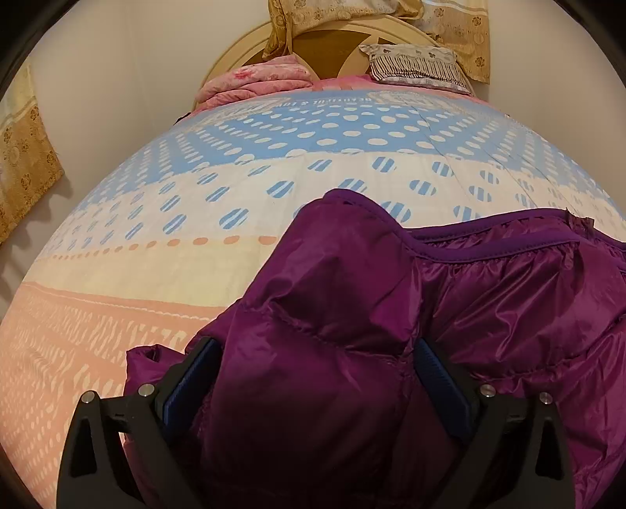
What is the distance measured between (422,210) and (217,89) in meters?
1.184

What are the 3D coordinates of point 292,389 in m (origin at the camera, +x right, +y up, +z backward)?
(-0.008, -0.043, -0.079)

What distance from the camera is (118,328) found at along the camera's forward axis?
144 mm

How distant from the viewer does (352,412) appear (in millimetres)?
79

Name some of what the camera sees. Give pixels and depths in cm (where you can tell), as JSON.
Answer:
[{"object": "striped pillow", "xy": [414, 66]}, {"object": "round headboard", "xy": [333, 42]}, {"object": "folded pink blanket", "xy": [258, 84], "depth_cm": 85.1}, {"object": "patterned curtain", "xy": [23, 156]}]

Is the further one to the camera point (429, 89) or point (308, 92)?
point (429, 89)

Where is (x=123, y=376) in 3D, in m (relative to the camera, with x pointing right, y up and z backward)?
(-0.137, -0.076, -0.118)

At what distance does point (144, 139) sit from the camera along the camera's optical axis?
1.387 m

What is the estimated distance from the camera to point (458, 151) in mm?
280

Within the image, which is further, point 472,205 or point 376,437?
point 472,205

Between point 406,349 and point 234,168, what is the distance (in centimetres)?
29.2

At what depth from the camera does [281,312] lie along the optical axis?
0.315ft

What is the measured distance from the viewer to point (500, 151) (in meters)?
0.294

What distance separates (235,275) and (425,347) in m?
0.131

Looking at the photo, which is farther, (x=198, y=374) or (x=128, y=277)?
(x=128, y=277)

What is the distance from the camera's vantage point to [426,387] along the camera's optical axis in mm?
81

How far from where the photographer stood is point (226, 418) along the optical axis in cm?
7.1

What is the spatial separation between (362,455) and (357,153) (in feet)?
0.990
